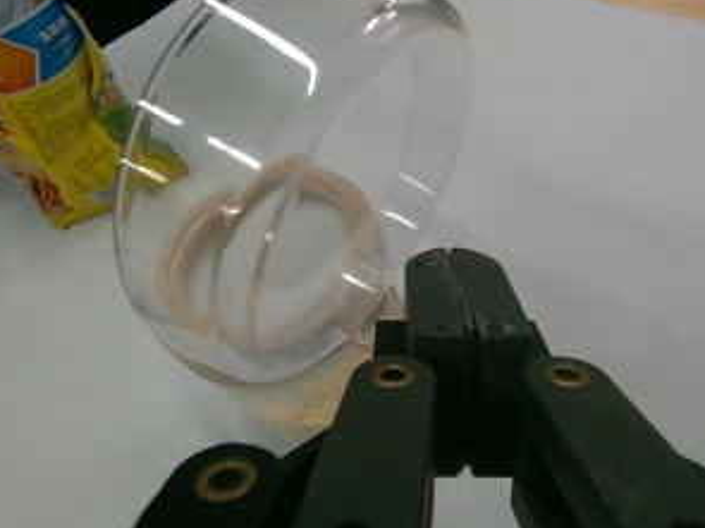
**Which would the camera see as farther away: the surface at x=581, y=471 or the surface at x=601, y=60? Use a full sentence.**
Of the pair the surface at x=581, y=471 and the surface at x=601, y=60, the one farther out is the surface at x=601, y=60.

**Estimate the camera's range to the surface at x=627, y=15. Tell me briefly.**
The scene depth at the surface at x=627, y=15 is 13.2 in.

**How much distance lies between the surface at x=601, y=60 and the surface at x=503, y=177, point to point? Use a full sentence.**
The distance of the surface at x=601, y=60 from the surface at x=503, y=177 is about 4.5 in.

